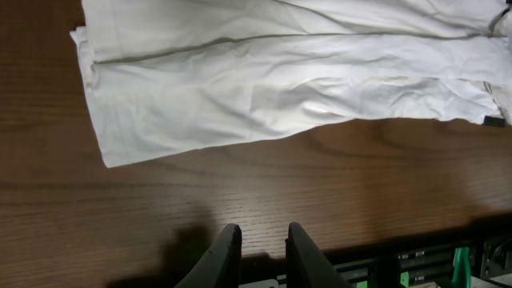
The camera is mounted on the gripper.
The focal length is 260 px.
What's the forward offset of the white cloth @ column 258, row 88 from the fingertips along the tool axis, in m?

0.210 meters.

